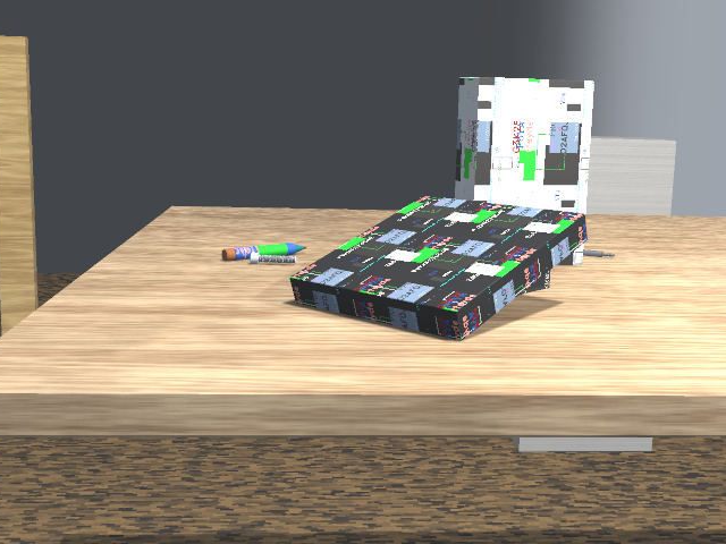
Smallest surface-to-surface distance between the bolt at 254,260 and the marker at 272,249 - 0.017 m
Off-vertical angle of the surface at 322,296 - 18 degrees
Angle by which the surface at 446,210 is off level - 18 degrees
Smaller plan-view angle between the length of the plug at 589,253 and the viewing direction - 65 degrees
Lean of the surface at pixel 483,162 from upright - 0 degrees
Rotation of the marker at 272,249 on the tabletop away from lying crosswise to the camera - 38 degrees
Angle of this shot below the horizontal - 10 degrees
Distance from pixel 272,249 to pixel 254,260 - 0.051 m
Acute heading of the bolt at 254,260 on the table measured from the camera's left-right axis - 6 degrees
